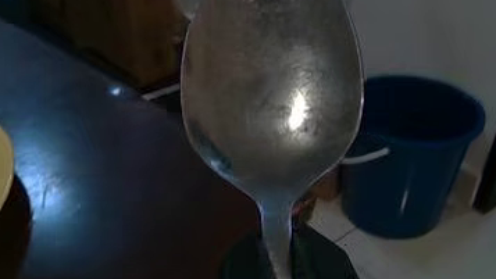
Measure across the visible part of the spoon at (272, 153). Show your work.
Physical size: about 3.3 cm
Edges: (197, 153), (346, 153)
Size in pixels = 346 - 197 = 149 px
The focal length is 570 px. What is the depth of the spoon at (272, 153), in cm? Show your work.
Depth = focal length * physical size / size in pixels = 570 * 3.3 / 149 = 12.6 cm
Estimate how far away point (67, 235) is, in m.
0.28
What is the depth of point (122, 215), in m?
0.28
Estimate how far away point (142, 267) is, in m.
0.26
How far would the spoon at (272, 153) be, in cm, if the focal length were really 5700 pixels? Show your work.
Depth = focal length * physical size / size in pixels = 5700 * 3.3 / 149 = 126.2 cm
